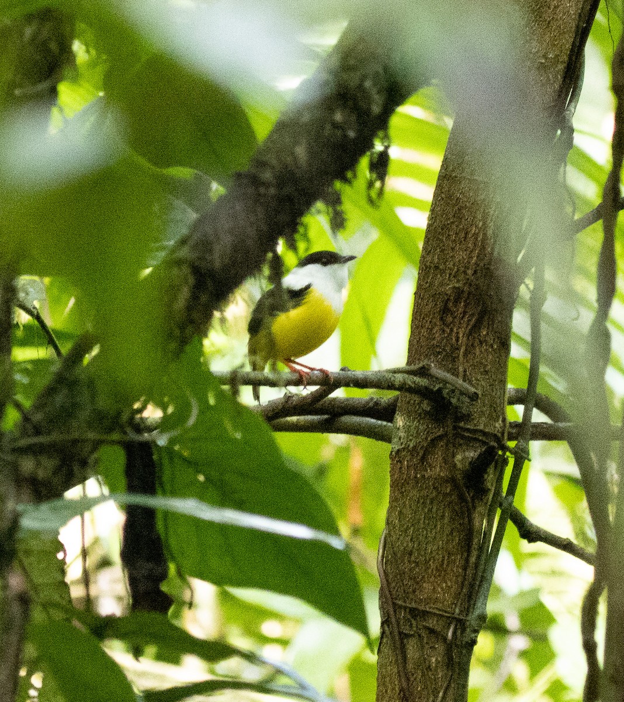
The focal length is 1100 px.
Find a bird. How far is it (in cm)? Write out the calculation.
Position in the image: (298, 313)
Opposite edges: (253, 393), (339, 253)
Size in the image = √((339 - 253)² + (393 - 253)²) = 164 px
Real size ≈ 10.4 cm
Depth = focal length · real size / size in the image = 1100 · 10.4 / 164 = 69.8 cm
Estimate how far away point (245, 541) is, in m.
0.322
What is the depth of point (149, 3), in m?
0.252
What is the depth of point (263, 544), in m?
0.317
